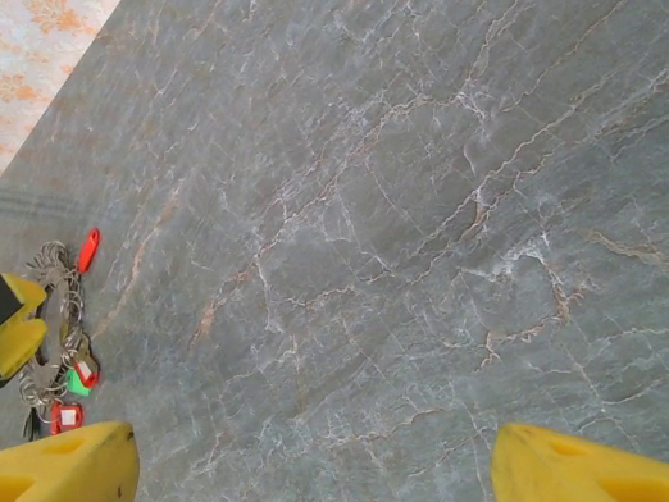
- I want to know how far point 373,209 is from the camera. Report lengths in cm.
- roughly 24.0 cm
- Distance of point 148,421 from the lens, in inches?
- roughly 14.2 in
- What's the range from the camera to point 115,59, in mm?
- roughly 474 mm
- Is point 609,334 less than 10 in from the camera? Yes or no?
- yes
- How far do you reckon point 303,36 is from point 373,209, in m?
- roughly 0.120 m
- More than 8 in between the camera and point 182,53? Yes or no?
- yes
